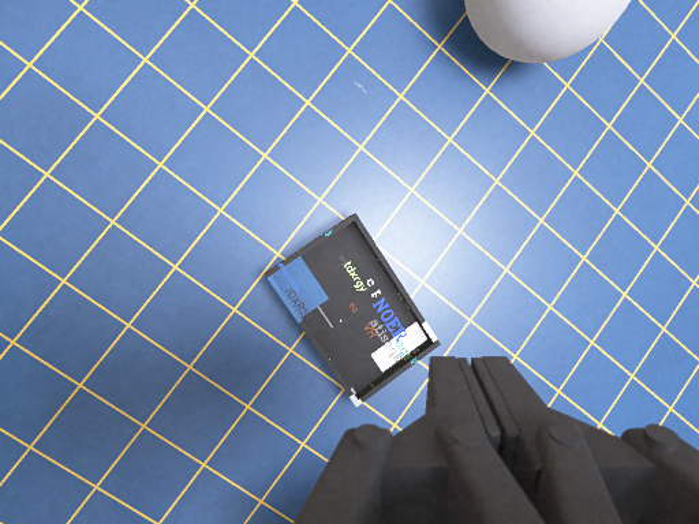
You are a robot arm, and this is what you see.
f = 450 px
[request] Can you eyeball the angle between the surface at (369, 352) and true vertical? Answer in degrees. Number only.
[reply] 90
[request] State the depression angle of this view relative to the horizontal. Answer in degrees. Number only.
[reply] 79
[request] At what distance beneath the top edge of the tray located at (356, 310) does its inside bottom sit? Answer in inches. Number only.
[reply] 0.3
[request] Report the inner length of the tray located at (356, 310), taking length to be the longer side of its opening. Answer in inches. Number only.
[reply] 2.9
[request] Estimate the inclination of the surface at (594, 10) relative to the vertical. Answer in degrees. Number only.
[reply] 40
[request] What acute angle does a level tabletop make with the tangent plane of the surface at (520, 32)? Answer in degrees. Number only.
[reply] 78
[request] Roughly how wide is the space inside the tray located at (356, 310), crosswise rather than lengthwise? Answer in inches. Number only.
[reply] 1.8
